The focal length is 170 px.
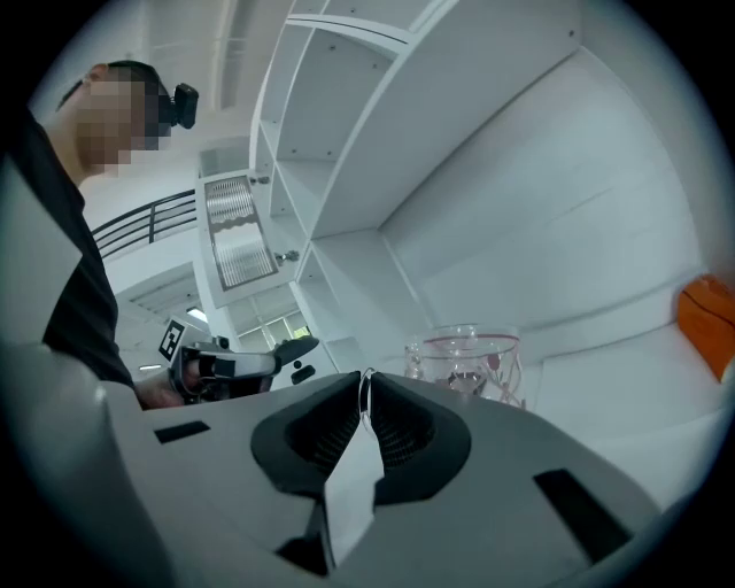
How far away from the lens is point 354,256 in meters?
0.456

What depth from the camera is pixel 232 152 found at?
6.929 feet

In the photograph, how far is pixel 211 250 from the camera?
50.6cm

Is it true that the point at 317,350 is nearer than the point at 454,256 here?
No

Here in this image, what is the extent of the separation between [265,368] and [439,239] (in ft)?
1.446

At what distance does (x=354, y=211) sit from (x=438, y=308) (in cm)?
35.0

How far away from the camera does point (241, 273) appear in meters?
0.546

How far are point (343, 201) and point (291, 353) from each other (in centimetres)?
101.7

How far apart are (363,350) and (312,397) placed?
13.08 inches

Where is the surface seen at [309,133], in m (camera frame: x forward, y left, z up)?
(0.396, 0.174, 0.466)

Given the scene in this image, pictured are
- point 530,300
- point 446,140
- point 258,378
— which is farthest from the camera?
point 530,300

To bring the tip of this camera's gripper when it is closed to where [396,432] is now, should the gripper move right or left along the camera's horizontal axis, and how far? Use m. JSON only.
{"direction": "right", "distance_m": 0.022}

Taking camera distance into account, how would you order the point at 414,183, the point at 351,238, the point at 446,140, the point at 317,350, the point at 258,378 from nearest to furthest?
the point at 258,378, the point at 446,140, the point at 414,183, the point at 351,238, the point at 317,350

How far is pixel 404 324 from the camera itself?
473mm

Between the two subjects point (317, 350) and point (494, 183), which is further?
point (317, 350)

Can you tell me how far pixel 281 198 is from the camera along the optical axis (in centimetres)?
60.2

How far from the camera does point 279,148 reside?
39.7 cm

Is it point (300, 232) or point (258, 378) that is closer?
point (258, 378)

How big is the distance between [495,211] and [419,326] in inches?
14.02

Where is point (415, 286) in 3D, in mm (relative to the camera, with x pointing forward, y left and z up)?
(525, -145, 13)

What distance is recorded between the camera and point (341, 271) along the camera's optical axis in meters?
0.424

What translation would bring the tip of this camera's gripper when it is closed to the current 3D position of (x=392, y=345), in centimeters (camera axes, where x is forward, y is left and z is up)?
(32.4, -6.8, -8.6)

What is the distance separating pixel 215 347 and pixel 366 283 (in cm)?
35.1

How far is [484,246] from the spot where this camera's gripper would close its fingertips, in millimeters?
376

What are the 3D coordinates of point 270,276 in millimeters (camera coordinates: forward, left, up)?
(593, 363, 54)

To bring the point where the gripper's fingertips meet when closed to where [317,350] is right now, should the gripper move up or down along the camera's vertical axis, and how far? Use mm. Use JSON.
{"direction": "down", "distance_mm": 365}

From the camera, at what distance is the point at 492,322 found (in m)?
0.366
